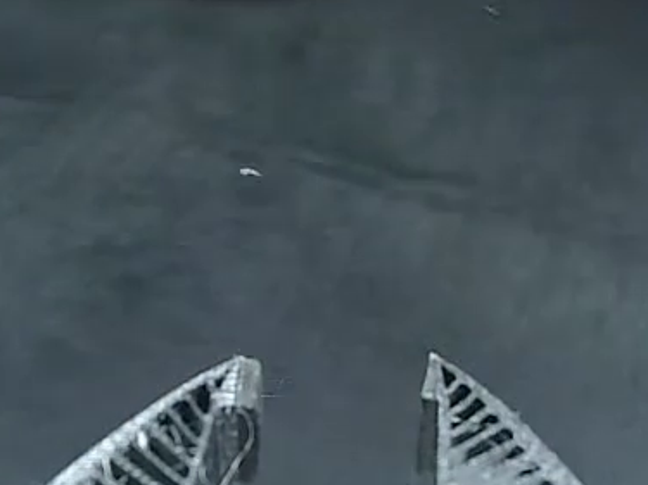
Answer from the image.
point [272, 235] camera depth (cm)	29
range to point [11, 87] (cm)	32
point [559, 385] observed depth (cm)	27
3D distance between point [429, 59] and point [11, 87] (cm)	17
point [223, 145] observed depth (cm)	30
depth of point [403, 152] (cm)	30
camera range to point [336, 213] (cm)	29
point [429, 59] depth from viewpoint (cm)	32
